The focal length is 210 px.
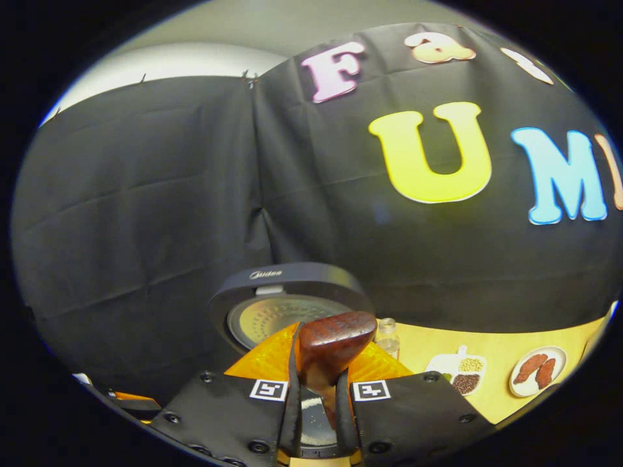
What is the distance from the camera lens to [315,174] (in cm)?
74.7

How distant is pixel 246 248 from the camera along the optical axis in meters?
0.897

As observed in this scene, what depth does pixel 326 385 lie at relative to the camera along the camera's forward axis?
0.258ft

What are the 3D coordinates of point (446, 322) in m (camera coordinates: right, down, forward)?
(0.458, 0.340, 0.542)

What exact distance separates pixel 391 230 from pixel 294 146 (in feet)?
1.728

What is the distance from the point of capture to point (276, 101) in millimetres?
789

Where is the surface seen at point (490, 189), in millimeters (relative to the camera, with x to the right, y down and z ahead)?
(478, -140, 390)

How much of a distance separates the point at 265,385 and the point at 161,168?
88.8cm

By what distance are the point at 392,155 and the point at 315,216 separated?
383 mm

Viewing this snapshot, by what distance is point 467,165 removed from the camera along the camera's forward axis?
0.418 m

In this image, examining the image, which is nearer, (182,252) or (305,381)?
(305,381)

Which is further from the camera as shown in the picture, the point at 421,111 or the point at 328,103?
the point at 328,103

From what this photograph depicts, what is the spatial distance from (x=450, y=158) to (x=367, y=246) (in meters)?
0.414

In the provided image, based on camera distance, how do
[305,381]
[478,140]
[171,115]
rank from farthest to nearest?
[171,115] > [478,140] > [305,381]

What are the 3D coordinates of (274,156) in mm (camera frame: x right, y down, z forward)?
(-162, -383, 853)

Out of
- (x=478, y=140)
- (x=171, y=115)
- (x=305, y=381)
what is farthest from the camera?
(x=171, y=115)

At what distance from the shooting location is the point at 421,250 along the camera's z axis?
1.846 feet

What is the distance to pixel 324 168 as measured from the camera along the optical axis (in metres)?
0.717

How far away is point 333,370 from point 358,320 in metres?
0.030

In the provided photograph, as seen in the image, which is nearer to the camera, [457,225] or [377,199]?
[457,225]

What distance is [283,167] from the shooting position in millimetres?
834

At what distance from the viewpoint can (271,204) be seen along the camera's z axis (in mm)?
931

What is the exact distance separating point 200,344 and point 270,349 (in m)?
0.887
